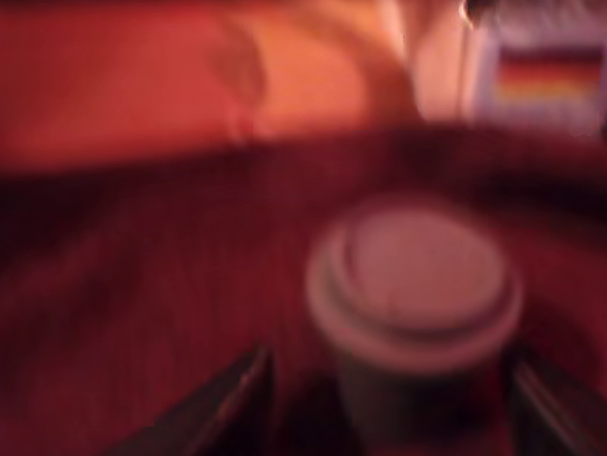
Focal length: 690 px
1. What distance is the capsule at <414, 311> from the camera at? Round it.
About 11 centimetres.
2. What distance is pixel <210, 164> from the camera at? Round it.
About 18 centimetres.
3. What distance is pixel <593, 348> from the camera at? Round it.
About 15 centimetres.
